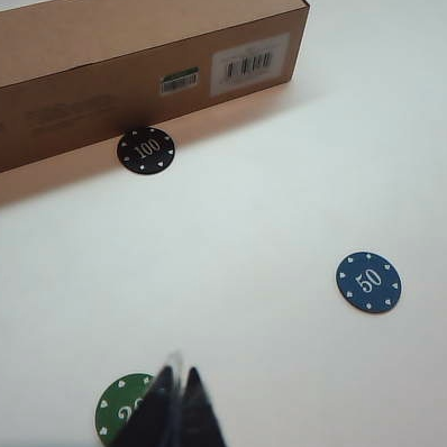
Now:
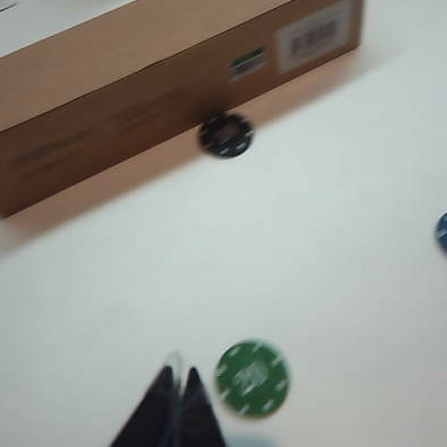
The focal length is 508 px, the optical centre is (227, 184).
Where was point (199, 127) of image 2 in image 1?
[120, 138]
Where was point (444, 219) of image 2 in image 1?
[345, 261]
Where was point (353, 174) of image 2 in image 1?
[269, 207]
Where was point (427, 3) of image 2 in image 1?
[358, 51]
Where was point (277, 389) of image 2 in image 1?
hidden
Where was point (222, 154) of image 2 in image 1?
[142, 169]
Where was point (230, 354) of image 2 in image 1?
[118, 385]
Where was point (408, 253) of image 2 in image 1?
[311, 292]
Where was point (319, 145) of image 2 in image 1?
[240, 173]
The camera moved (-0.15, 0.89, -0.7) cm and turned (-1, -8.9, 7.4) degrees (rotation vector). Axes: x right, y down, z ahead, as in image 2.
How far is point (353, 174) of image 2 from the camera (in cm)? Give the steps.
Match in image 1: (269, 207)
Lens distortion: small
Corrected for the turn = (269, 207) rotated by (1, 8.9, -7.4) degrees = (352, 188)
Shift in y = 188 - 174 = 14 px
Pixels from centre = 188 - 184 = 4 px
Depth = (focal length * move down - pixels from centre * move ahead) / shift = (508 * 0.89 - 4 * (-0.7)) / 14 = (452.12 - (-2.8)) / 14 = 454.92 / 14 = 32.5 cm
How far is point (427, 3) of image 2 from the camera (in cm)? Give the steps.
Match in image 1: (358, 51)
Lens distortion: small
Corrected for the turn = (358, 51) rotated by (1, 8.9, -7.4) degrees = (427, 12)
Shift in y = 12 - 3 = 9 px, too small to triangulate
Depth by eye ≈ 40.7 cm
